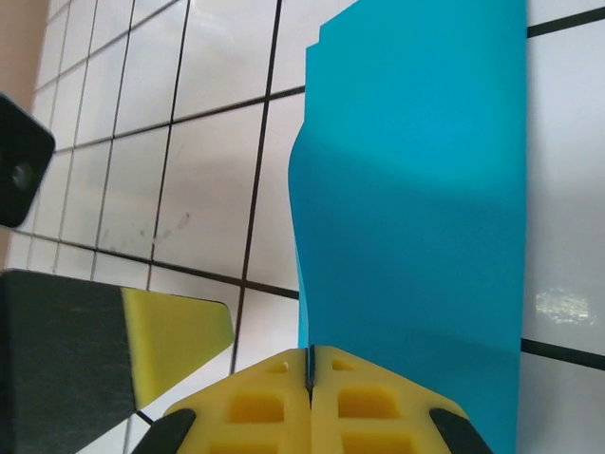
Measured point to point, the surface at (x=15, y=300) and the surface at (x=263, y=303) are 10 cm apart.
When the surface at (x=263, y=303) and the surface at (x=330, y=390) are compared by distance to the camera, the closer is the surface at (x=330, y=390).
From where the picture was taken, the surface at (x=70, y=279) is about 11 cm away.
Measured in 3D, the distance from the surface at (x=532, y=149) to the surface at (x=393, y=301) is 7 cm.
